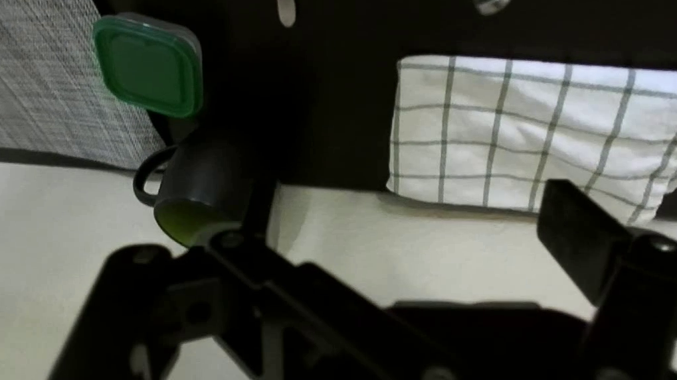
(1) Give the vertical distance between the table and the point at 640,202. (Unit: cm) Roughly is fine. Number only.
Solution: 3
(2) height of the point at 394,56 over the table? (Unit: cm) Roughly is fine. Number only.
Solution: 0
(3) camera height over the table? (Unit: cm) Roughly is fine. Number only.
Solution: 31
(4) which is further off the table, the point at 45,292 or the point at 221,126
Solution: point at 45,292
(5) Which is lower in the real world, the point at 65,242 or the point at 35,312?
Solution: point at 65,242
